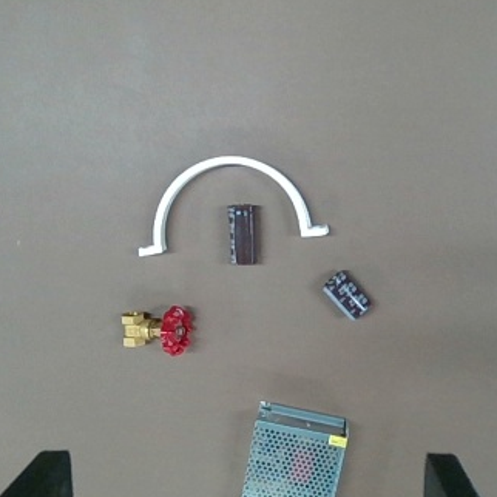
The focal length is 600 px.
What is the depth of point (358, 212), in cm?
63.2
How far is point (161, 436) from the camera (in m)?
0.68
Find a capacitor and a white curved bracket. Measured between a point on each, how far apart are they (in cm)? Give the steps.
Capacitor: at (346, 295), depth: about 62.0 cm
White curved bracket: at (233, 162), depth: about 61.6 cm
Difference across the image: about 17.9 cm
Depth difference = 62.0 - 61.6 = 0.4 cm
Total distance = sqrt(difference across the image^2 + depth difference^2) = sqrt(17.9^2 + 0.4^2) = 17.9 cm
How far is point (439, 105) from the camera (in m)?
0.61
